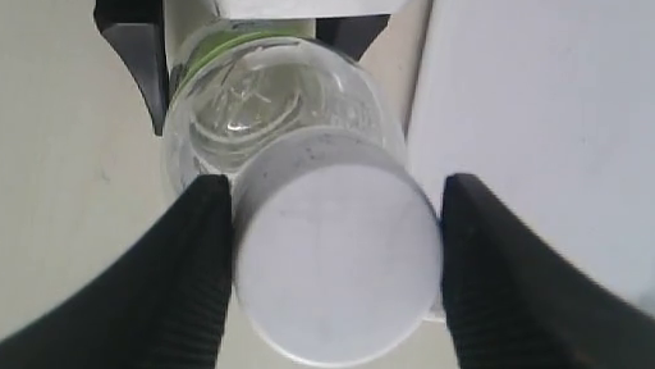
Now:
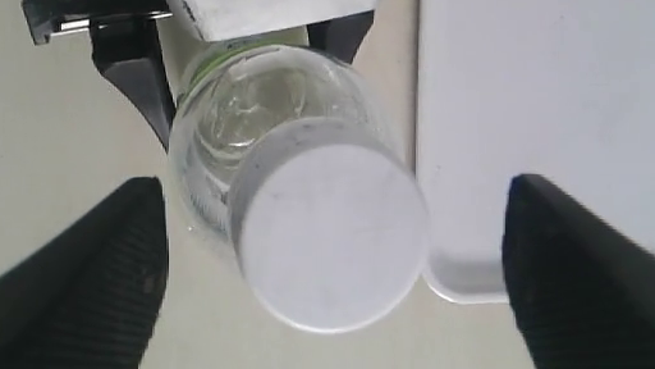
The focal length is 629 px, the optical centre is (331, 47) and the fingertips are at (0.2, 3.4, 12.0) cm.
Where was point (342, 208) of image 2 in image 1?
[351, 235]
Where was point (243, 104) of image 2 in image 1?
[249, 92]
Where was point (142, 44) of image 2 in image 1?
[148, 8]
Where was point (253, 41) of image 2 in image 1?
[262, 26]
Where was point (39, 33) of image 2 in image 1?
out of view
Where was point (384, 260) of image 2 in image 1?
[388, 298]
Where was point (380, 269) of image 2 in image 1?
[382, 307]
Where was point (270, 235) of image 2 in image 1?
[271, 254]
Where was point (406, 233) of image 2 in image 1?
[415, 271]
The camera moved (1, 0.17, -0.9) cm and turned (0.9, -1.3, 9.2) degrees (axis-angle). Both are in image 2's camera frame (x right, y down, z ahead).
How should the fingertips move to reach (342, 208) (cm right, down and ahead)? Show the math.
Same point in image 1: (351, 235)
Lens distortion: small
Corrected for the turn = (351, 235) rotated by (-0.9, 1.3, -9.2) degrees = (396, 239)
Parallax in x = 396 - 342 = 54 px
Pixels from centre = 396 - 331 = 65 px
Depth = (focal length · move right - pixels from centre · move ahead) / parallax = (629 · 1 - 65 · (-0.9)) / 54 = (629 - (-58.5)) / 54 = 687.5 / 54 = 12.7 cm
Right of the camera = (x - centre x) · depth / focal length = (342 - 331) · 12.7 / 629 = 0.2 cm
Down from the camera = (y - centre y) · depth / focal length = (208 - 47) · 12.7 / 629 = 3.3 cm
From the fingertips = (right, down, depth) - fingertips = (0.2, 3.3, 12.7) - (0.2, 3.4, 12.0) = (0.0, -0.1, 0.7) cm
If I closed now, would that point be between the fingertips? maybe
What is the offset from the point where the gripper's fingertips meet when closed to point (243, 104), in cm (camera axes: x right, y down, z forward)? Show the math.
Same point in image 1: (249, 92)
Lens distortion: small
Corrected for the turn = (249, 92) rotated by (-0.9, 1.3, -9.2) degrees = (272, 113)
Parallax in x = 272 - 243 = 29 px
Pixels from centre = 272 - 331 = -59 px
Depth = (focal length · move right - pixels from centre · move ahead) / parallax = (629 · 1 - (-59) · (-0.9)) / 29 = (629 - 53.1) / 29 = 575.9 / 29 = 19.9 cm
Right of the camera = (x - centre x) · depth / focal length = (243 - 331) · 19.9 / 629 = -2.8 cm
Down from the camera = (y - centre y) · depth / focal length = (104 - 47) · 19.9 / 629 = 1.8 cm
From the fingertips = (right, down, depth) - fingertips = (-2.8, 1.8, 19.9) - (0.2, 3.4, 12.0) = (-3.0, -1.6, 7.9) cm
If I closed now, would that point be between the fingertips? no
